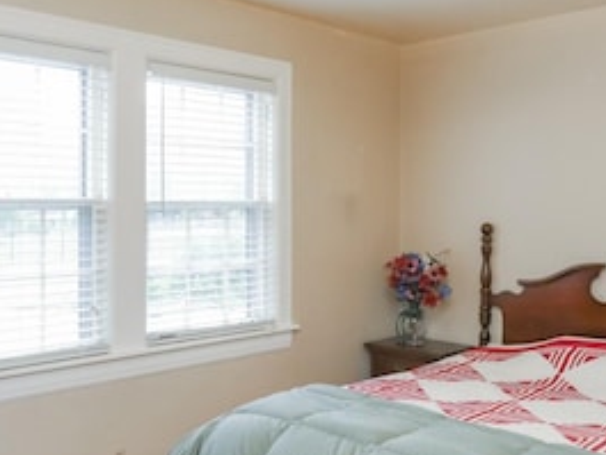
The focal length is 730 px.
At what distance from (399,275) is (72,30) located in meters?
2.31

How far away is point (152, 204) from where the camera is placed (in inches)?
136

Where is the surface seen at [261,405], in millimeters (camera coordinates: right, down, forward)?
(-152, 659, 2718)

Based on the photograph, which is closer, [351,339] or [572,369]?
[572,369]

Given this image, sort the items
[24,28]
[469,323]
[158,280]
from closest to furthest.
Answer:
1. [24,28]
2. [158,280]
3. [469,323]

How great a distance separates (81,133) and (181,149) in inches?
20.8

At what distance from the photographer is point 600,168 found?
382cm

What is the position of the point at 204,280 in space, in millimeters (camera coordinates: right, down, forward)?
(-498, 264, 3708)

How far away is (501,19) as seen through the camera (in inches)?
160

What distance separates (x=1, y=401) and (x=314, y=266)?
6.01ft

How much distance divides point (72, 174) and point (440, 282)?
7.46 ft

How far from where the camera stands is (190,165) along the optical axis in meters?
3.62

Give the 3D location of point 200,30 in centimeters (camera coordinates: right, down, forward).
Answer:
(-51, -98, 359)

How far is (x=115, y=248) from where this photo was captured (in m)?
3.29

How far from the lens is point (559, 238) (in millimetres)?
3986

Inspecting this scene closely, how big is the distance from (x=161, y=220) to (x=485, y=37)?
7.30ft

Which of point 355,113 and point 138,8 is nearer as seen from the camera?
point 138,8

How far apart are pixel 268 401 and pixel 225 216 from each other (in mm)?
1281

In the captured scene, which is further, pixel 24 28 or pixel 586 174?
pixel 586 174

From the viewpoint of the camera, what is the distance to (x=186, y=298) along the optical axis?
3628mm

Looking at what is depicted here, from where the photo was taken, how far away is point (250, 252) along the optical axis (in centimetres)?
393

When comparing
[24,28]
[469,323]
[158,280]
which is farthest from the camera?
[469,323]

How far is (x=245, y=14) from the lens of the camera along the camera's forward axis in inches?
149
